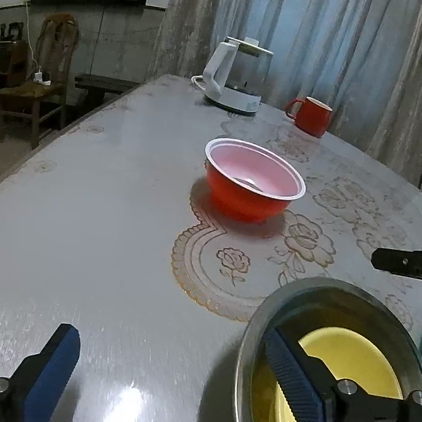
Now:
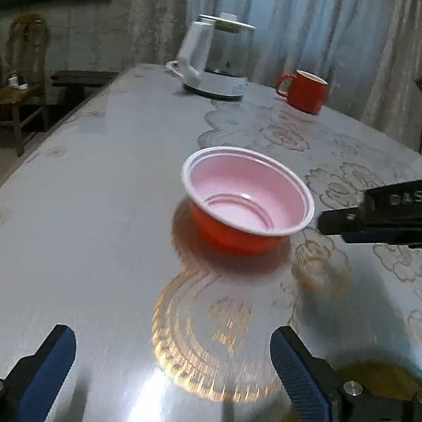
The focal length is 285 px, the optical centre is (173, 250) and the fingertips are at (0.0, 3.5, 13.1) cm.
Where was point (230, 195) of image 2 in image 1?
[239, 180]
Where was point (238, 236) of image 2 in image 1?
[244, 200]
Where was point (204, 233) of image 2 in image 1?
[216, 200]
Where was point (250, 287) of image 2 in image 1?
[250, 244]
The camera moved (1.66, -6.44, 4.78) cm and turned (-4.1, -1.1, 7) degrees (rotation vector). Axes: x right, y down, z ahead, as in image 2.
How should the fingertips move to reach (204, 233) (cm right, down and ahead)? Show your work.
Same point in image 1: (216, 200)
Lens distortion: small
Without the rotation = (216, 200) rotated by (4.1, 1.1, -7) degrees = (215, 173)
Shift in y = 173 − 233 = -60 px
Pixels from centre = 173 − 250 = -77 px
Depth = (focal length × move down − pixels from centre × move ahead) ÷ shift = (285 × (-6.44) − (-77) × 4.78) ÷ (-60) = (-1835.4 − (-368.06)) ÷ (-60) = -1467.34 ÷ (-60) = 24.5 cm
Right of the camera = (x − centre x) × depth ÷ focal length = (204 − 173) × 24.5 ÷ 285 = 2.7 cm
Down from the camera = (y − centre y) × depth ÷ focal length = (233 − 250) × 24.5 ÷ 285 = -1.5 cm
Offset = (right, down, depth) − fingertips = (2.7, -1.5, 24.5) − (0.0, 3.5, 13.1) = (2.7, -5.0, 11.4) cm
Is that point where the fingertips would close? no
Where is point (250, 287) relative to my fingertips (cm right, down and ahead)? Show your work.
Same point in image 1: (250, 244)
Lens distortion: small
Without the rotation = (250, 244) rotated by (4.1, 1.1, -7) degrees = (254, 214)
Shift in y = 214 − 287 = -73 px
Pixels from centre = 214 − 250 = -36 px
Depth = (focal length × move down − pixels from centre × move ahead) ÷ shift = (285 × (-6.44) − (-36) × 4.78) ÷ (-73) = (-1835.4 − (-172.08)) ÷ (-73) = -1663.32 ÷ (-73) = 22.8 cm
Right of the camera ≈ 6.4 cm
Down from the camera ≈ 3.0 cm
Offset = (right, down, depth) − fingertips = (6.4, 3.0, 22.8) − (0.0, 3.5, 13.1) = (6.4, -0.5, 9.7) cm
Is that point where the fingertips would close? no
